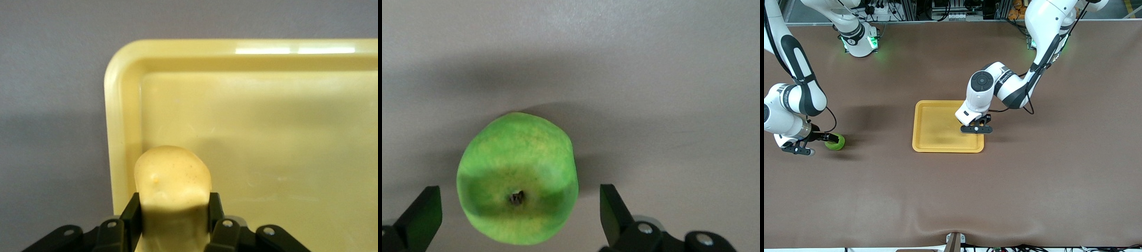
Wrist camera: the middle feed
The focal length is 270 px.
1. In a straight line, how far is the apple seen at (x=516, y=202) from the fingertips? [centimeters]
1.5
